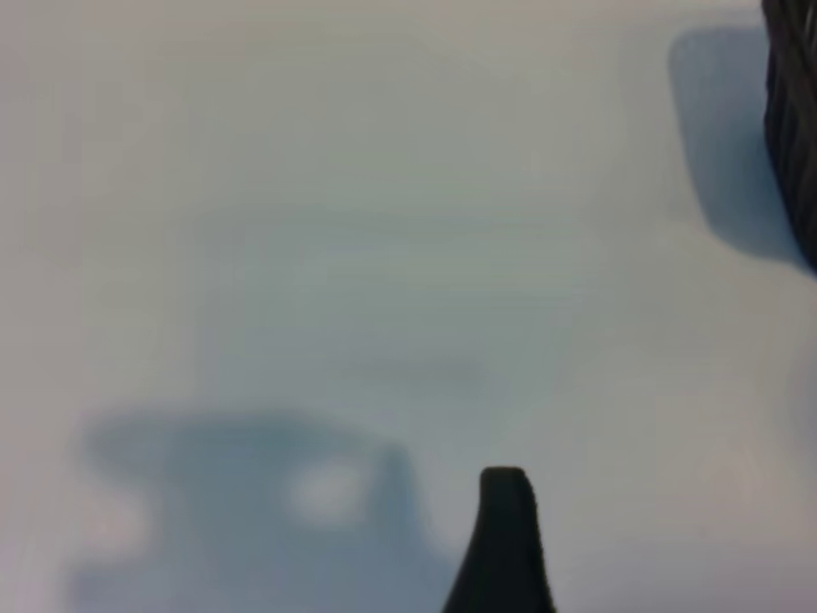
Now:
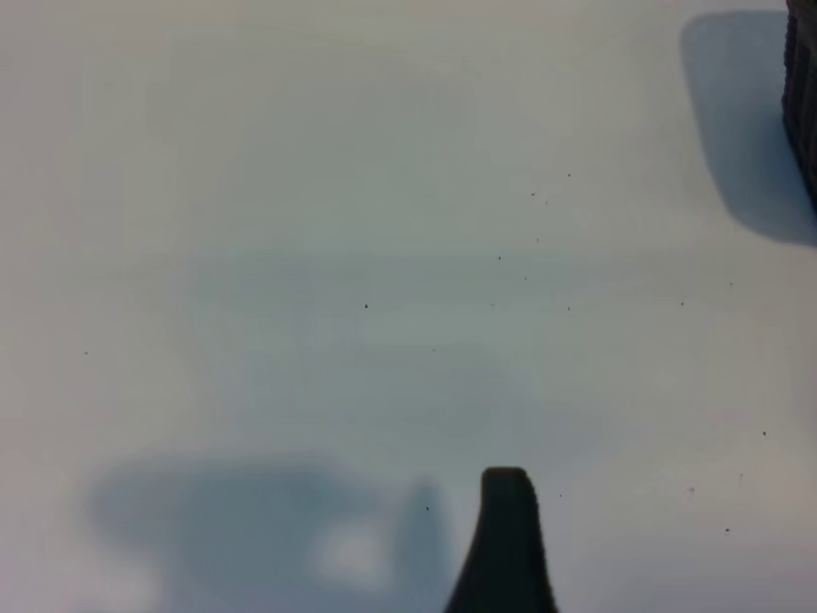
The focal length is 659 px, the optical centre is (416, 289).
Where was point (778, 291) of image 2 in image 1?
[752, 307]
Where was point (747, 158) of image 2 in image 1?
[728, 177]
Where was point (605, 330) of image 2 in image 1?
[594, 346]
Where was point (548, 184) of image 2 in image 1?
[542, 205]
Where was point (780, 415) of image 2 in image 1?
[750, 423]
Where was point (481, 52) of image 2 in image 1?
[479, 74]
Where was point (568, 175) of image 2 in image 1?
[561, 196]
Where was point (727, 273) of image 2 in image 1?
[706, 290]
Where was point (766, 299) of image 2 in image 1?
[741, 314]
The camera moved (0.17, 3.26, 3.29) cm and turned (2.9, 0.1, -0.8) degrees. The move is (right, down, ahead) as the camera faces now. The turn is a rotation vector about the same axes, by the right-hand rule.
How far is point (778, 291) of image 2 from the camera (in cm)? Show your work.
Same point in image 1: (752, 307)
Lens distortion: small
With the camera's turn undone = (752, 307) rotated by (-2.9, -0.1, 0.8) degrees = (751, 345)
Disparity in y = 345 - 291 = 54 px
Pixels from centre = 345 - 289 = 56 px
Depth = (focal length * move down - pixels from centre * move ahead) / disparity = (659 * 3.26 - 56 * 3.29) / 54 = (2148.34 - 184.24) / 54 = 1964.1 / 54 = 36.4 cm
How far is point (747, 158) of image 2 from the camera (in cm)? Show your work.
Same point in image 1: (728, 177)
Lens distortion: small
With the camera's turn undone = (728, 177) rotated by (-2.9, -0.1, 0.8) degrees = (726, 215)
Disparity in y = 215 - 158 = 57 px
Pixels from centre = 215 - 289 = -74 px
Depth = (focal length * move down - pixels from centre * move ahead) / disparity = (659 * 3.26 - (-74) * 3.29) / 57 = (2148.34 - (-243.46)) / 57 = 2391.8 / 57 = 42.0 cm
